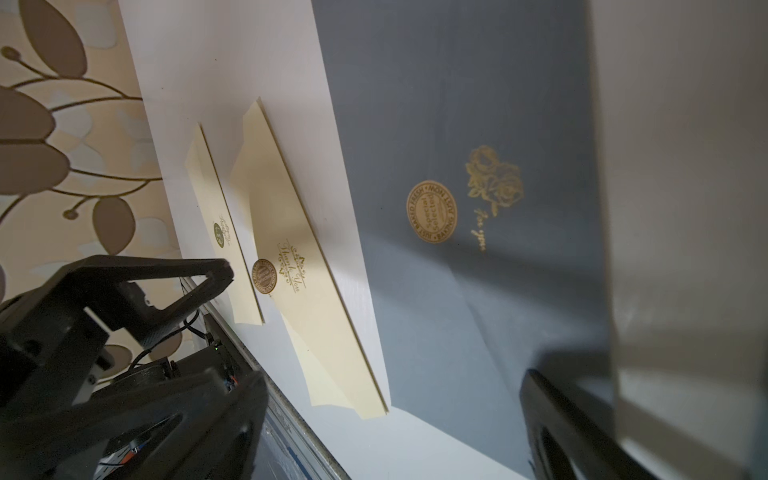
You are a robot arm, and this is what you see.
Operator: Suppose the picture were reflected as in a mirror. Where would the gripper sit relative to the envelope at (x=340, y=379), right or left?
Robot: Left.
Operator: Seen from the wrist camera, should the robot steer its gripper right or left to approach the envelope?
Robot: Left.
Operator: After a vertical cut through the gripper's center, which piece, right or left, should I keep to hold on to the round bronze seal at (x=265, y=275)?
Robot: Left.
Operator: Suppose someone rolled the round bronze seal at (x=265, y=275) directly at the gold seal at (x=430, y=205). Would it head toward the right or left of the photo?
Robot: Right.
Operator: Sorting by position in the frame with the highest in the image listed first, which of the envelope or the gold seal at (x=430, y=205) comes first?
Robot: The gold seal.
